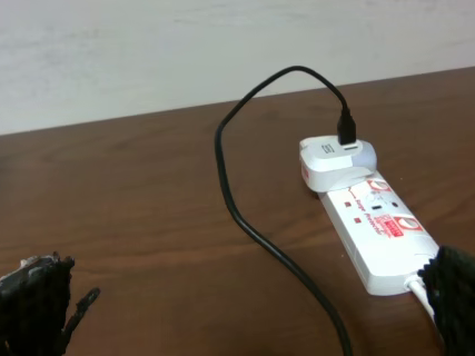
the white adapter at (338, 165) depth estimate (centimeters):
33.8
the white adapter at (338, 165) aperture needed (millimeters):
50
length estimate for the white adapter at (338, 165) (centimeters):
7.0
